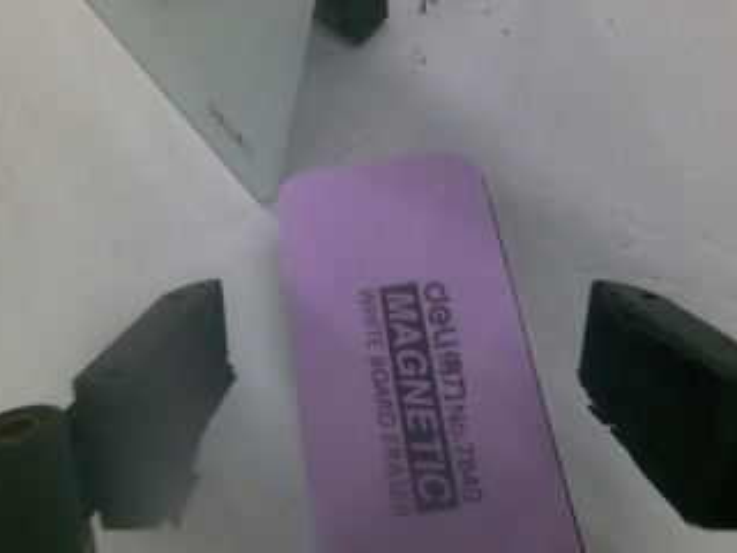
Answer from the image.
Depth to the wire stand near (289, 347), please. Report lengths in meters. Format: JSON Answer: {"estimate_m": null}
